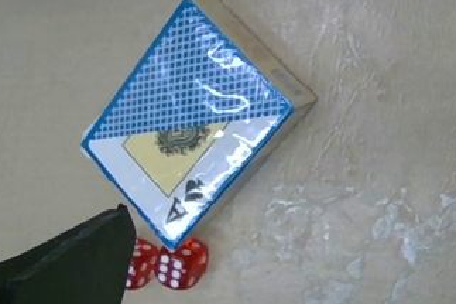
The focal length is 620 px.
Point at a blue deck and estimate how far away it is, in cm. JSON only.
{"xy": [188, 122], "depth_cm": 25.3}
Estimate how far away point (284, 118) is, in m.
0.237
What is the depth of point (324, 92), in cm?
25.2
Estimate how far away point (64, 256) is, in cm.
10.4
